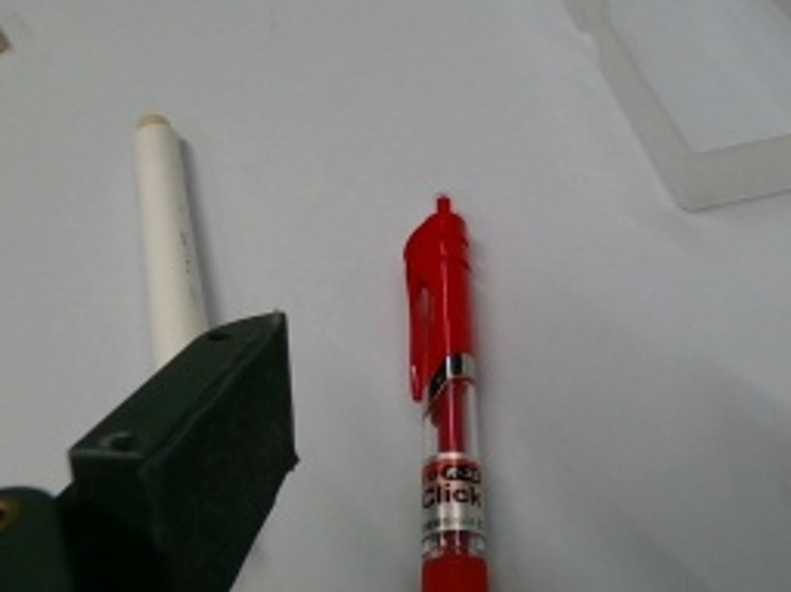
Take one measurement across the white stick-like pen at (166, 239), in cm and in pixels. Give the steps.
Actual size ≈ 1.2 cm
Opposite edges: (145, 242), (194, 237)
Size in the image = √((194 − 145)² + (242 − 237)²) = 49 px
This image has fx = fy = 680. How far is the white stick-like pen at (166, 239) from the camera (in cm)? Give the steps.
Distance = focal length × actual size / size in the image = 680 × 1.2 / 49 = 16.7 cm
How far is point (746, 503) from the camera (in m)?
0.126
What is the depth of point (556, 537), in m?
0.127
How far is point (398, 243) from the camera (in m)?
0.178
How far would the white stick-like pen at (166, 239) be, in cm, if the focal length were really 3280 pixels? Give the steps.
Distance = focal length × actual size / size in the image = 3280 × 1.2 / 49 = 80.3 cm
